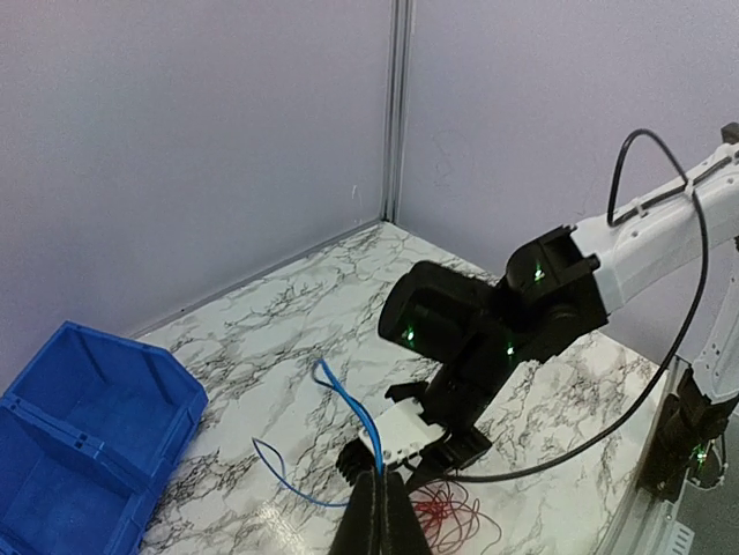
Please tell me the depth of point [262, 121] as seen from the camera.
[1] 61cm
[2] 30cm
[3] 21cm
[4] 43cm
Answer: [1]
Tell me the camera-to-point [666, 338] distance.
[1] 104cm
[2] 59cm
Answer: [2]
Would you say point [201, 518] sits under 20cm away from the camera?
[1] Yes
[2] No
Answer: [2]
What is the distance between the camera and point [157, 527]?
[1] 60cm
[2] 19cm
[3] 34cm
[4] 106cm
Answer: [3]
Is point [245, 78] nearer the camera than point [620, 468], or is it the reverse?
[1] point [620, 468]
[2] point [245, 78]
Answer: [1]
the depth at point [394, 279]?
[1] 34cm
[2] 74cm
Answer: [2]
